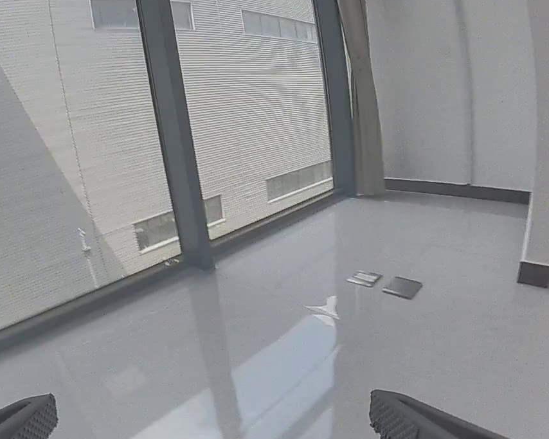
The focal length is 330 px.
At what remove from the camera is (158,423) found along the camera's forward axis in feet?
2.38

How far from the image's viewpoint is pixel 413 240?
1.72 metres

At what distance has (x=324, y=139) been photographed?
99.29 inches

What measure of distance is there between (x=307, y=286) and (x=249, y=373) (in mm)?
542

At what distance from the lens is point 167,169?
152.6cm

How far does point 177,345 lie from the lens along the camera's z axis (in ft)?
3.42

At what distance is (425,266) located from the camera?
144.4 cm

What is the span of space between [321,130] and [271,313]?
5.473ft

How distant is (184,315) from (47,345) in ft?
1.81

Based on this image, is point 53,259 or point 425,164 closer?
point 53,259

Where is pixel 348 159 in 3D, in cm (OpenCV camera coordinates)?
(56.9, -46.2, 256.1)

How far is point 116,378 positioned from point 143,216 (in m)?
0.81

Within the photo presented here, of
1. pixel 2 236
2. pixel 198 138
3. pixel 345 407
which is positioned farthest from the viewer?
pixel 198 138

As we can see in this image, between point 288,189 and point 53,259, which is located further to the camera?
point 288,189

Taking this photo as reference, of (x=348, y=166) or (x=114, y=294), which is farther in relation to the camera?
(x=348, y=166)

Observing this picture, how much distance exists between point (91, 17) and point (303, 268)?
57.97 inches

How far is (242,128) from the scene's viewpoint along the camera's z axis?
1.87 meters

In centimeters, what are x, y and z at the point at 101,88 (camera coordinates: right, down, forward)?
(-72.8, -58.0, 125.7)

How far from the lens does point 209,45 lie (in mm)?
1623

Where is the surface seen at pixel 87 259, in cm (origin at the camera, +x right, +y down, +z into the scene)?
(-80.4, 17.0, 128.6)

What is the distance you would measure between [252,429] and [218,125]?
4.779 ft

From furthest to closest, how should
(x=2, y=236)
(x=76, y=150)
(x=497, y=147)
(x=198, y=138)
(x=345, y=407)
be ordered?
(x=497, y=147), (x=198, y=138), (x=76, y=150), (x=2, y=236), (x=345, y=407)

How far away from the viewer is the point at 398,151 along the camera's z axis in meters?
2.55
